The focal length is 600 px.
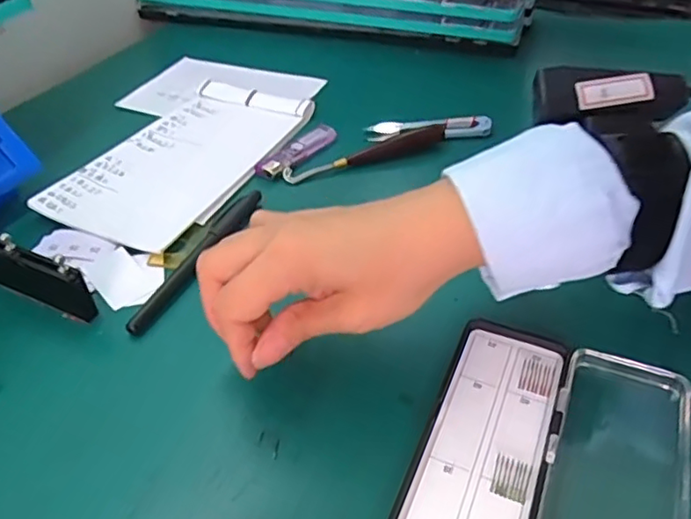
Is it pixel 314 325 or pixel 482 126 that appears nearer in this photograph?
pixel 314 325

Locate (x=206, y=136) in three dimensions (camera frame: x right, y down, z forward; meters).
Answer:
(-0.118, -0.104, 0.508)

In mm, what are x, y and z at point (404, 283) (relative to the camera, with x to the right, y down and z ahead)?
(26, 11, 268)

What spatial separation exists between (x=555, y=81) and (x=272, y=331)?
0.627 ft

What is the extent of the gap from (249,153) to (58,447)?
0.908 ft

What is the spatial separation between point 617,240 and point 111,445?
0.837ft

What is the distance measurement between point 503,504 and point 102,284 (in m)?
0.261

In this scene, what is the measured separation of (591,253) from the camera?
0.265 metres

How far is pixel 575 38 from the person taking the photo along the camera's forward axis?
2.173 feet

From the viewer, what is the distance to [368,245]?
10.33 inches

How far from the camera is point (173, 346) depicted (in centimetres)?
33.4

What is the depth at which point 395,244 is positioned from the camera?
26.4cm

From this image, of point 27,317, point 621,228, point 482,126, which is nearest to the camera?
point 621,228

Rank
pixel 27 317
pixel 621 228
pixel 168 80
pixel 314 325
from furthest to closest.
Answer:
1. pixel 168 80
2. pixel 27 317
3. pixel 314 325
4. pixel 621 228

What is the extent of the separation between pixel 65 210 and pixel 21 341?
4.42 inches

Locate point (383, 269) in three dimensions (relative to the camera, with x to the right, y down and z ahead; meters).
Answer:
(0.017, 0.004, 0.264)

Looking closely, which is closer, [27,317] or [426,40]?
[27,317]

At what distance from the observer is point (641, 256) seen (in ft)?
0.948

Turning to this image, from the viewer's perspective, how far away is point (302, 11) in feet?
2.148

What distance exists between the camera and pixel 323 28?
65.7 cm

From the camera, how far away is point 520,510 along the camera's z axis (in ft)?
0.833

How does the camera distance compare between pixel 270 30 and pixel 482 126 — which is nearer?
pixel 482 126

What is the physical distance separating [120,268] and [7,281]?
0.066 m
